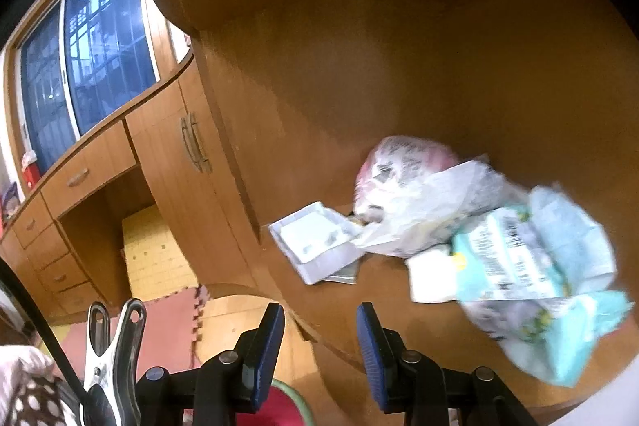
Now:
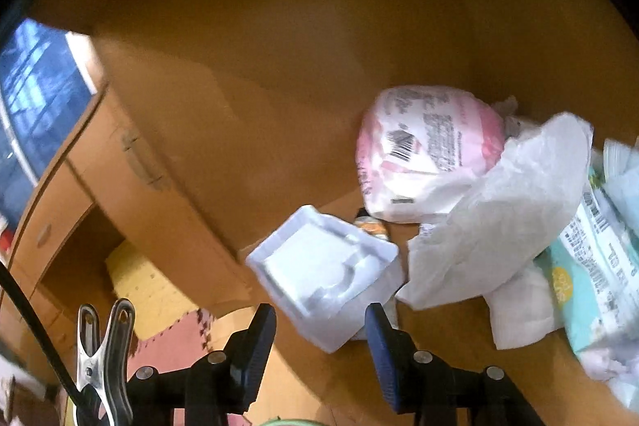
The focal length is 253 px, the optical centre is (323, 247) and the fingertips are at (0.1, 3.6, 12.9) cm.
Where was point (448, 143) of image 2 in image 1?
[412, 176]
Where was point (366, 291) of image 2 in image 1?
[339, 247]
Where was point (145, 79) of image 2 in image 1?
[228, 87]
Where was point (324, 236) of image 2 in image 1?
[322, 219]
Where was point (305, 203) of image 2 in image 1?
[317, 200]
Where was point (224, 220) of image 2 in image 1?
[257, 201]
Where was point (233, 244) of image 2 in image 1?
[259, 218]
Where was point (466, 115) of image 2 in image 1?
[432, 161]
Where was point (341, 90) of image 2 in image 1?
[358, 131]
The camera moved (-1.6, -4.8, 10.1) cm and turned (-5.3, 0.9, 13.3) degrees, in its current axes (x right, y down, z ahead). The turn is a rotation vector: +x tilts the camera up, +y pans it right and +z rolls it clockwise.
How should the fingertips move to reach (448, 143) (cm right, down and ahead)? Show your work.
In image 1: (412, 176)
Lens distortion: too large to triangulate
Depth by eye ≈ 15.1 cm
Right of the camera ≈ 8.8 cm
Down from the camera ≈ -7.3 cm
From the fingertips = (right, down, depth) − fingertips = (8.8, -7.3, 15.1) − (0.1, 3.6, 12.9) = (8.7, -10.9, 2.2) cm
Would the fingertips close on that exact spot? no
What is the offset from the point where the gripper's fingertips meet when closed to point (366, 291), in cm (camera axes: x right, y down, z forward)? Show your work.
In image 1: (339, 247)
Lens distortion: small
Without the rotation = (339, 247) rotated by (5.3, -0.9, -13.3) degrees = (332, 221)
Disparity in y = 221 − 291 = -70 px
Pixels from centre = 221 − 247 = -26 px
Depth = (focal length × move down − pixels from centre × move ahead) / disparity = (253 × (-4.8) − (-26) × 10.1) / (-70) = (-1214.4 − (-262.6)) / (-70) = -951.8 / (-70) = 13.6 cm
Right of the camera = (x − centre x) × depth / focal length = (366 − 323) × 13.6 / 253 = 2.3 cm
Down from the camera = (y − centre y) × depth / focal length = (291 − 247) × 13.6 / 253 = 2.4 cm
From the fingertips = (right, down, depth) − fingertips = (2.3, 2.4, 13.6) − (0.1, 3.6, 12.9) = (2.2, -1.2, 0.7) cm
Would the fingertips close on that exact spot? maybe
